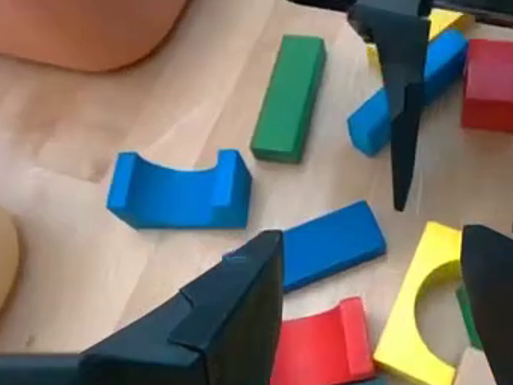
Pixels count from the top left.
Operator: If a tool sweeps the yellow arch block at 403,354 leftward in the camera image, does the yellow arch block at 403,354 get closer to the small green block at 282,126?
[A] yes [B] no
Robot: A
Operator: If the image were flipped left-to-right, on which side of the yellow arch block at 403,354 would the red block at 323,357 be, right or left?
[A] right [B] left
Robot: A
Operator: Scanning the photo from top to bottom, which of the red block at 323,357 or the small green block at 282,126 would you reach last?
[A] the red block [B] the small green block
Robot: A
